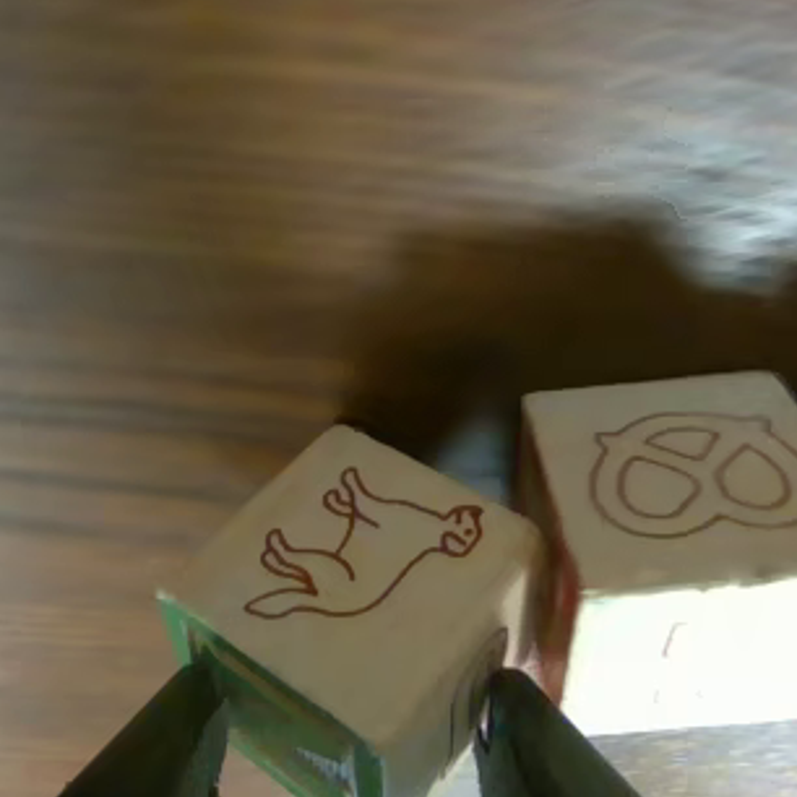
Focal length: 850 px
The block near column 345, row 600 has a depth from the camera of 86 millimetres.
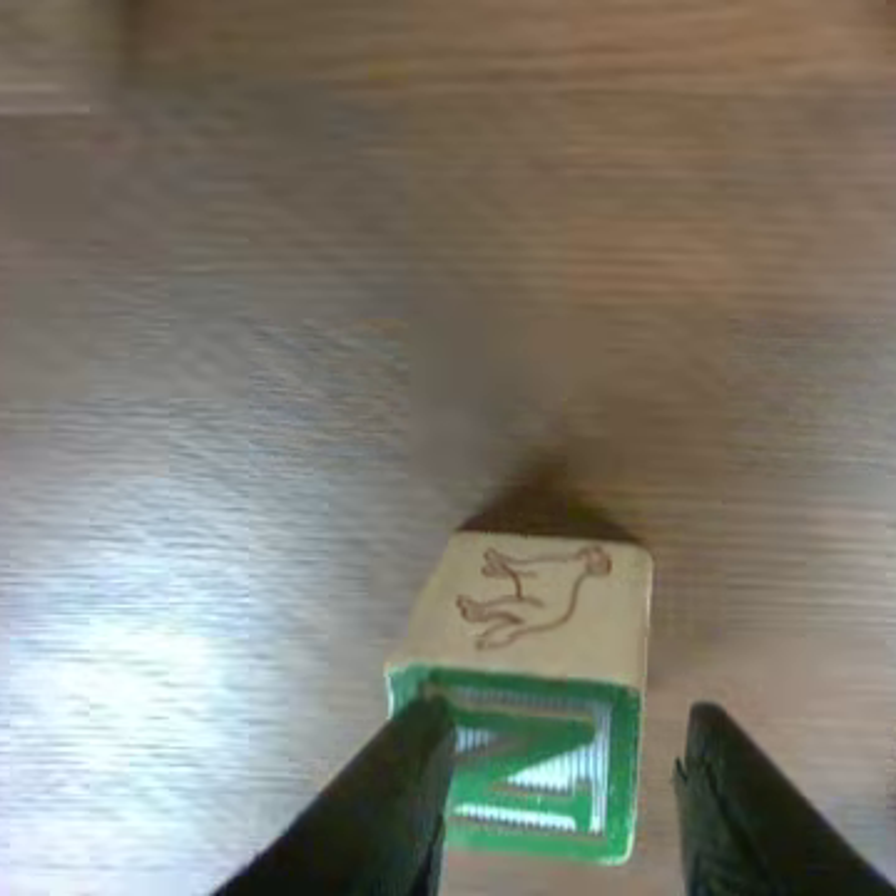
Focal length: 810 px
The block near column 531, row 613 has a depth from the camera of 100 millimetres.
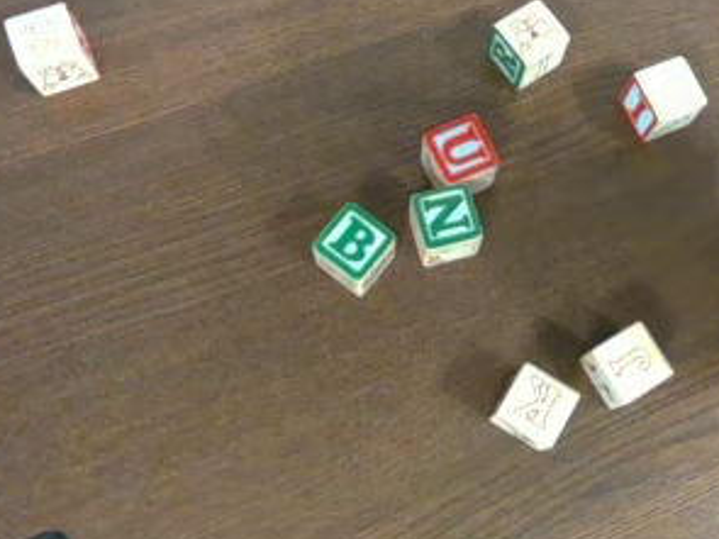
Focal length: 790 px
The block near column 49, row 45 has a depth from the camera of 394 millimetres.
